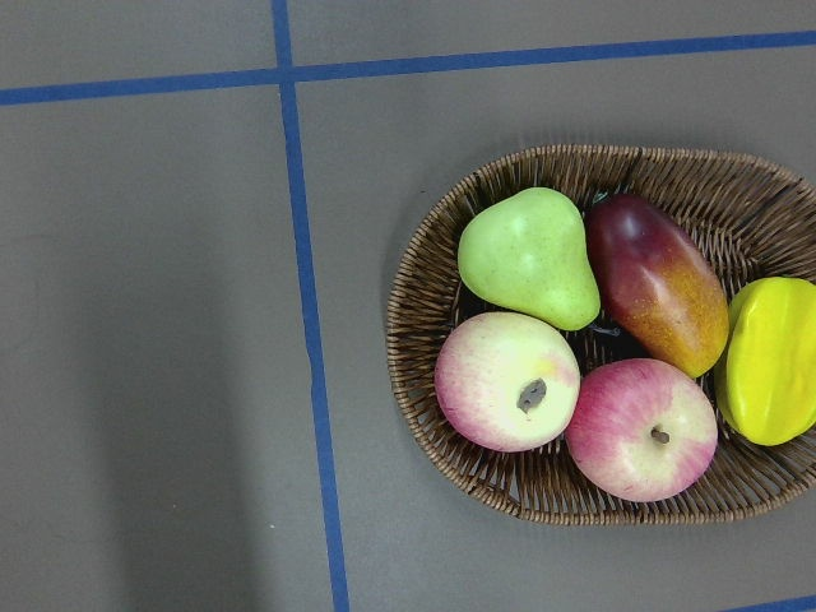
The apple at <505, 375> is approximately 8.0 centimeters in width.
